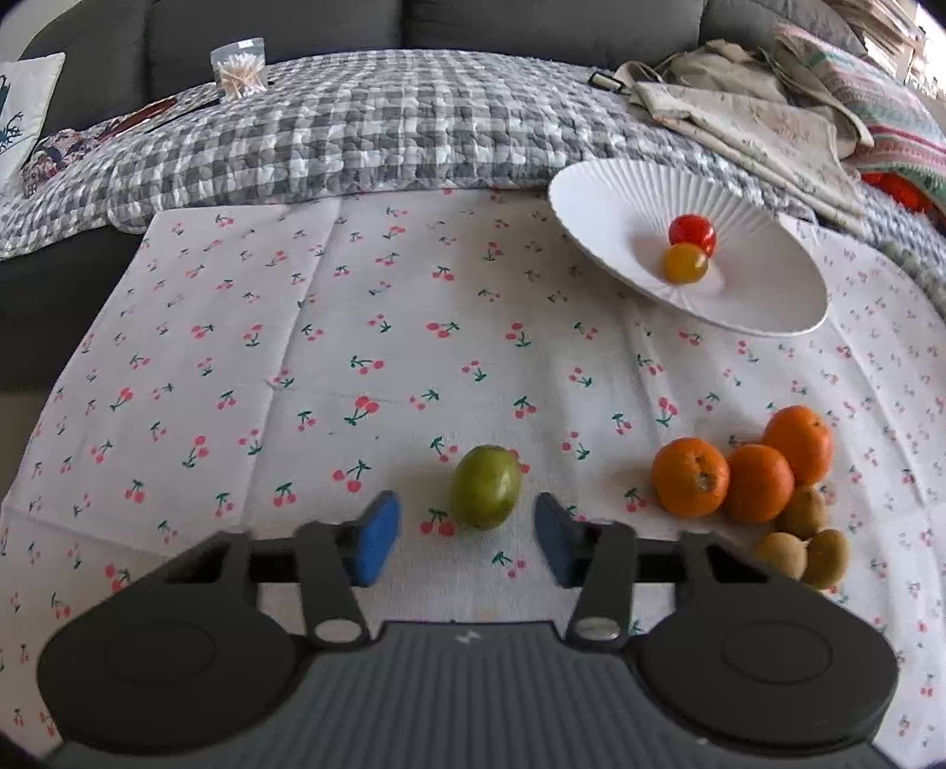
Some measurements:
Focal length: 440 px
object width the green fruit:
2.6 centimetres
depth order the grey checked quilt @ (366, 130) vs the cherry-print cloth - farther:
the grey checked quilt
